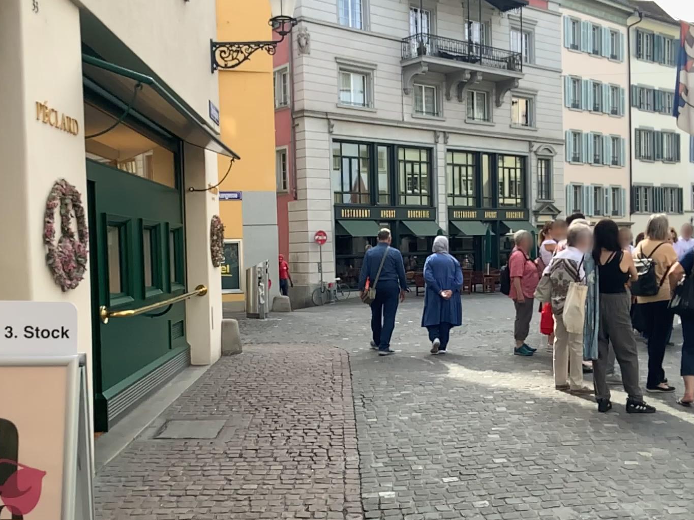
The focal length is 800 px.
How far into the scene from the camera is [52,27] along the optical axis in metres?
4.58

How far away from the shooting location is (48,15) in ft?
14.9

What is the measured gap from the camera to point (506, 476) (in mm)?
4851

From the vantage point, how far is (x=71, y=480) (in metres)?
2.58

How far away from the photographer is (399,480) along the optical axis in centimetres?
495

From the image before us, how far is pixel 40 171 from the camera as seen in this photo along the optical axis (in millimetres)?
4509

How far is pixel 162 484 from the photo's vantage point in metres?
4.90

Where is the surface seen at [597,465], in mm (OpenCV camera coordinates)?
(1544, 1266, 4963)

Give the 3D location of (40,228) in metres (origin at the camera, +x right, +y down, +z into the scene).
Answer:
(-1.70, -0.17, 4.46)

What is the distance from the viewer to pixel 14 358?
2637 millimetres

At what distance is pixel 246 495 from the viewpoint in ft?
15.4
